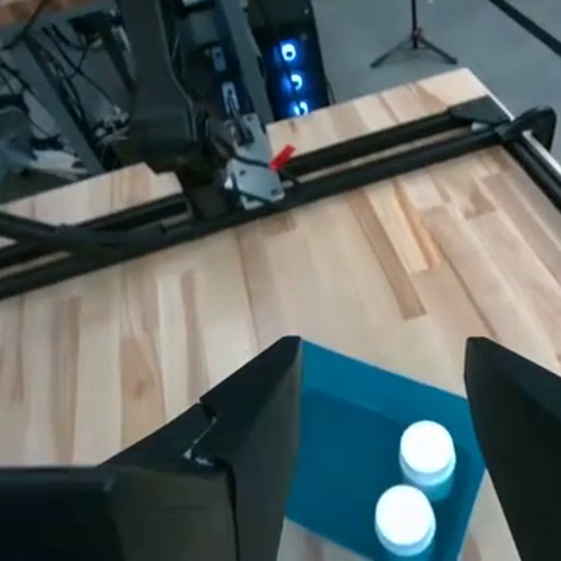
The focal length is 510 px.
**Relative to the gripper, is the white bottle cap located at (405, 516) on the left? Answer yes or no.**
no

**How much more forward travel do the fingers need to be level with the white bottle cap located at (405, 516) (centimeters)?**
15.0 cm ahead.

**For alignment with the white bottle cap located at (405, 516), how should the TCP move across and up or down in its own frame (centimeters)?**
It's 2.7 cm to the right and 19.8 cm down in the gripper's frame.

